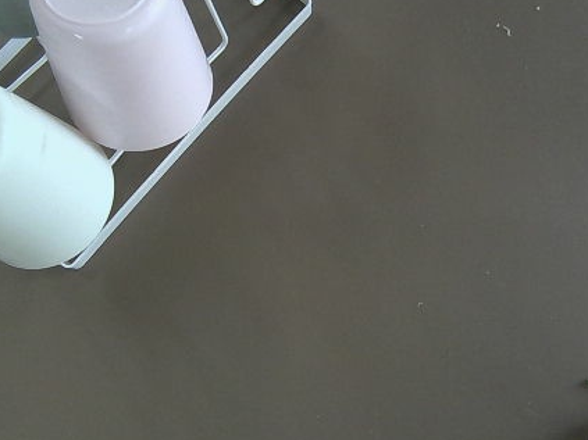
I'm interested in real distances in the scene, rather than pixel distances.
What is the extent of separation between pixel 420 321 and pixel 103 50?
24.2cm

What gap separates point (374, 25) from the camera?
1.372ft

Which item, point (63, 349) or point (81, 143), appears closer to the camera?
point (81, 143)

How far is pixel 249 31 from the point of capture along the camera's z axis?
0.420 m

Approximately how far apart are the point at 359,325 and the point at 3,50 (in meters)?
0.287

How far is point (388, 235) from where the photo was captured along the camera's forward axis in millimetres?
401

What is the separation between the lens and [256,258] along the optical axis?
1.316 ft

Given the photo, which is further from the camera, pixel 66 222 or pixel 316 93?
pixel 316 93

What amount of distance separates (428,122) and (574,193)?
0.331ft

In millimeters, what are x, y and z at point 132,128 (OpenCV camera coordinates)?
(-75, -43, 304)

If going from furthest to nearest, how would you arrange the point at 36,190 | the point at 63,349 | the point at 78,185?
the point at 63,349
the point at 78,185
the point at 36,190

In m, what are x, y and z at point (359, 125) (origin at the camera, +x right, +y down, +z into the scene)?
(0.042, -0.060, 0.410)

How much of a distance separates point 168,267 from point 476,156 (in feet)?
0.671

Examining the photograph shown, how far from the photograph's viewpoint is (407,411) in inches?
15.25

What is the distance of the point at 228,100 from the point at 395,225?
13.2 centimetres

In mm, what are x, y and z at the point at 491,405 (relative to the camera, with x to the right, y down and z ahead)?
(118, 111, 386)

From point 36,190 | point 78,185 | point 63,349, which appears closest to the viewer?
point 36,190

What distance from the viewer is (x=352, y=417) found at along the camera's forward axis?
0.388m

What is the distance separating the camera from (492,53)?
1.358 feet

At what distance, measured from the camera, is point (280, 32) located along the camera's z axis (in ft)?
1.374

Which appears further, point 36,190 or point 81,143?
point 81,143

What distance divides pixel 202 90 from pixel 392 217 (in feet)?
0.493

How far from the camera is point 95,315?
0.399m
